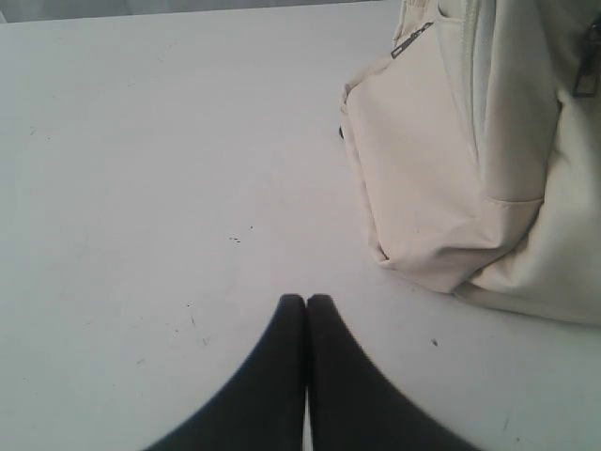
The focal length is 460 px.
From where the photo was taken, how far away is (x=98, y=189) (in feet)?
1.22

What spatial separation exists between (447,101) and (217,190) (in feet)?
0.60

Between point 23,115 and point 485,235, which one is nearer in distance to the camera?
point 485,235

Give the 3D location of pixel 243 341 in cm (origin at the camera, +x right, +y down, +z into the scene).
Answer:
(-3.1, 7.7, 25.9)

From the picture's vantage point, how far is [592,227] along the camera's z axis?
20.2 centimetres

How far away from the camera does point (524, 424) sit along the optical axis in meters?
0.22

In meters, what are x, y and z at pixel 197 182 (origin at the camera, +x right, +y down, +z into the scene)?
(-0.082, -0.018, 0.373)

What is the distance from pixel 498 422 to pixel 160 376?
0.556ft

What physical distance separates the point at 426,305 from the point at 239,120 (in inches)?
10.16

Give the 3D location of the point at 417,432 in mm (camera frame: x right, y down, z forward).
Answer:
(16, 31, 63)

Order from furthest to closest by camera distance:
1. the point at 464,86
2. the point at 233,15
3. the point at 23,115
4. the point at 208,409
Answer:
the point at 233,15
the point at 23,115
the point at 464,86
the point at 208,409

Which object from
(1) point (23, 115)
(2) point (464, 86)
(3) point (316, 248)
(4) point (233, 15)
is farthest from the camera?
(4) point (233, 15)

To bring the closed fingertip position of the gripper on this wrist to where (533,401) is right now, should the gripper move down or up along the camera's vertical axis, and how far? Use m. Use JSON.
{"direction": "down", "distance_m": 0.065}

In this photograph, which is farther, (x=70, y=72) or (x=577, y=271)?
(x=70, y=72)

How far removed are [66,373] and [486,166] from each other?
238 mm

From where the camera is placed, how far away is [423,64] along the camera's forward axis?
0.33 m

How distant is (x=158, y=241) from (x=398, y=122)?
0.626ft

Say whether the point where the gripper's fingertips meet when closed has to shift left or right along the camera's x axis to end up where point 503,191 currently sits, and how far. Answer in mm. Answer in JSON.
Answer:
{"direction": "right", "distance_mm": 94}

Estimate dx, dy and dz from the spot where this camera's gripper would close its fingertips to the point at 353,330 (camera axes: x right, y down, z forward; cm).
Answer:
(2.9, 3.9, 14.3)

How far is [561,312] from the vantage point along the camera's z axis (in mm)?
245

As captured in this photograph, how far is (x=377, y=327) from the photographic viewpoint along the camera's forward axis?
26.4 cm

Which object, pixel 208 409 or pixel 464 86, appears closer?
pixel 208 409

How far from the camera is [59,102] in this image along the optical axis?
1.588 ft

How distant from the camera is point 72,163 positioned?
1.306ft

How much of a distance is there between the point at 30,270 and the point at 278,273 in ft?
0.54

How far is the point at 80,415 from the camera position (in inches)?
9.05

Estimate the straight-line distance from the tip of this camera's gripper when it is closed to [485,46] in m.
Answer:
0.14
